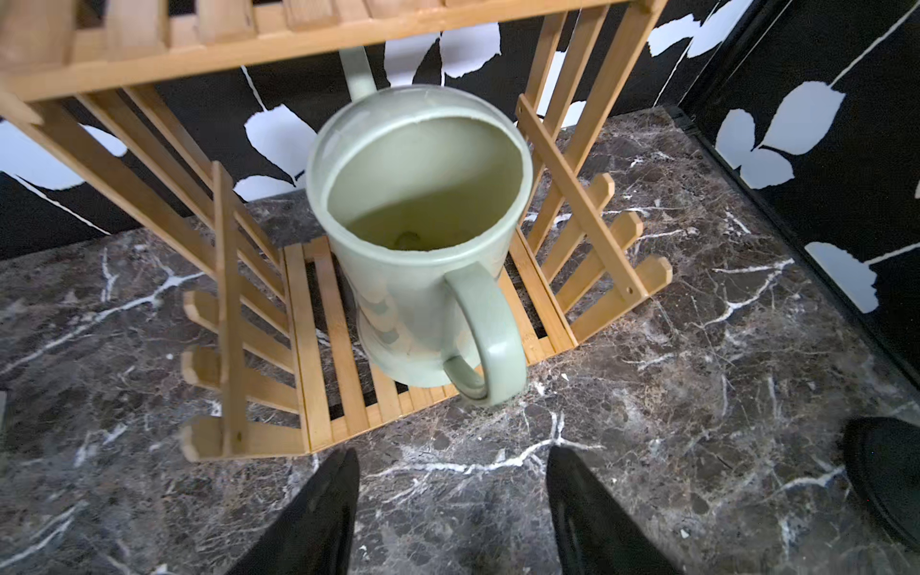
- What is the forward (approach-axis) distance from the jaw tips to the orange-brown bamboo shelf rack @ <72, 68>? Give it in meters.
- 0.064 m
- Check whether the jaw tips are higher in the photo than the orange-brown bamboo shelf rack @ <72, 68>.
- no
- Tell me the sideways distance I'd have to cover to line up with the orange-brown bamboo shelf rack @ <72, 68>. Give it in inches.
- 5.0 in to the left
